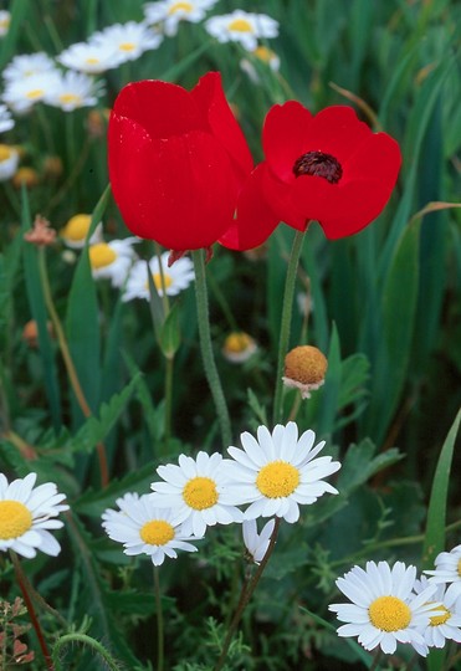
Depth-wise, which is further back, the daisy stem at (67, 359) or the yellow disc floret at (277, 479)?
daisy stem
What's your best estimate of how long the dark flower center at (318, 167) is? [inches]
0.6
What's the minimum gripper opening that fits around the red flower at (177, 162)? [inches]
1.7
